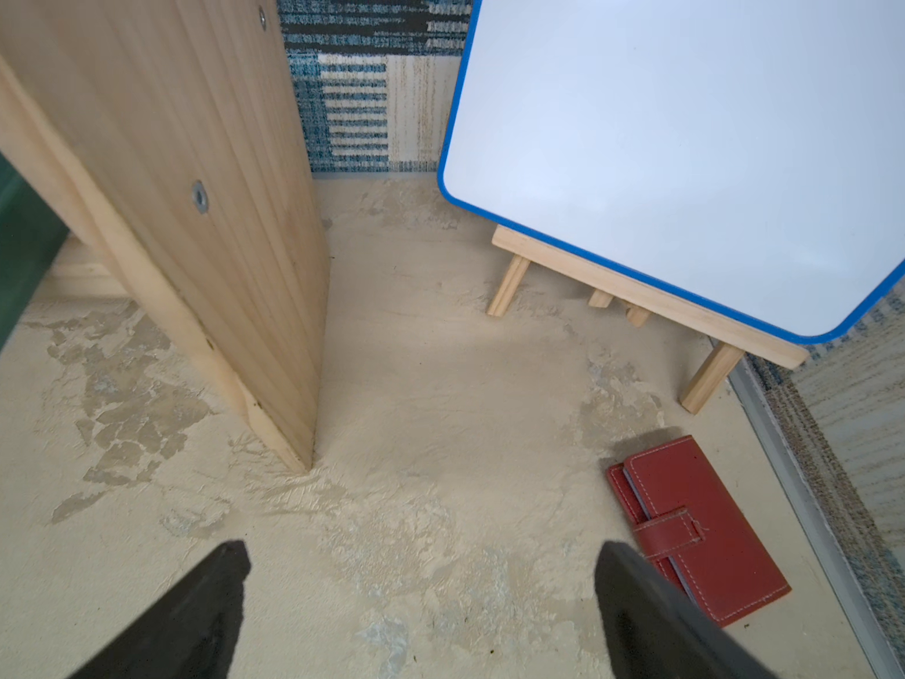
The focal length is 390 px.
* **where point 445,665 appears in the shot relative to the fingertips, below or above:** below
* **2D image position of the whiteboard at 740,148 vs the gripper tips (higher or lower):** higher
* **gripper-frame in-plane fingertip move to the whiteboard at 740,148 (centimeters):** 19.0 right, 8.1 up
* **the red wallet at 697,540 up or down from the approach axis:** down
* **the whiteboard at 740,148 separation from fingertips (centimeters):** 28.8
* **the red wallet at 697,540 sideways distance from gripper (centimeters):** 18.7 right
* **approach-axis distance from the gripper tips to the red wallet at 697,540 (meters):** 0.122
